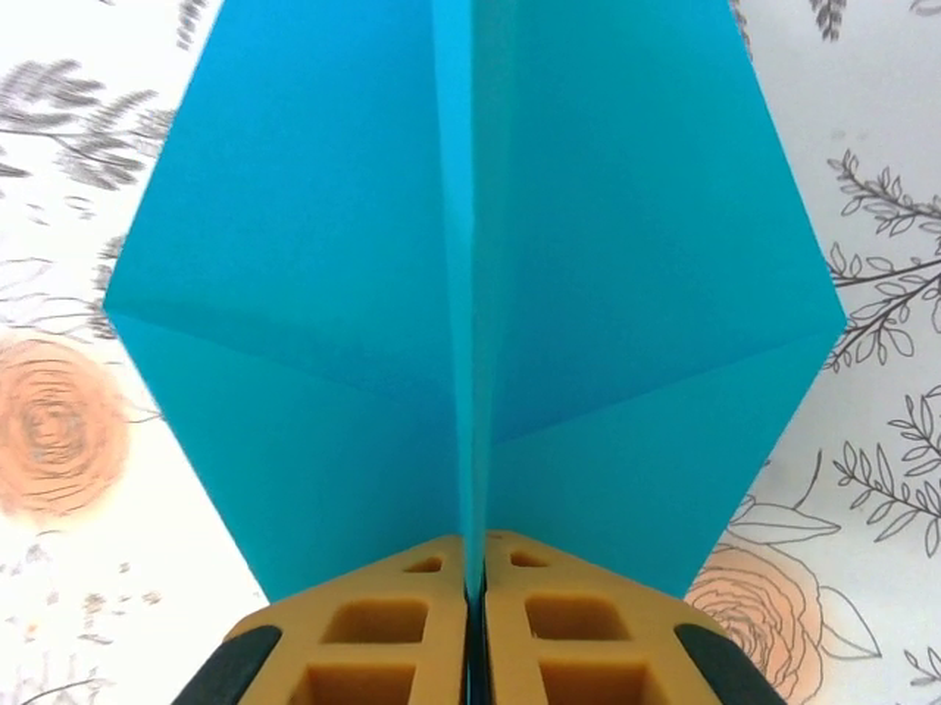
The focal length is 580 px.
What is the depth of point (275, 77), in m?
0.078
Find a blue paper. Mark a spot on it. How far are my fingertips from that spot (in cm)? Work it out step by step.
Where the fingertips would meet: at (475, 562), depth ≈ 9.4 cm
Blue paper: at (566, 290), depth ≈ 8.3 cm
Ahead = object depth - fingertip depth = 8.3 - 9.4 = -1.1 cm
Right of the fingertips ≈ 1.3 cm
Down from the fingertips ≈ -4.3 cm
Straight-line distance = √(ahead² + right² + down²) = √((-1.1)² + 1.3² + (-4.3)²) = 4.6 cm
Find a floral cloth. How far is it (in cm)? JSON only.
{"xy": [125, 579], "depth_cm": 12.7}
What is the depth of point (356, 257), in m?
0.080
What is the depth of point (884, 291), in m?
0.103
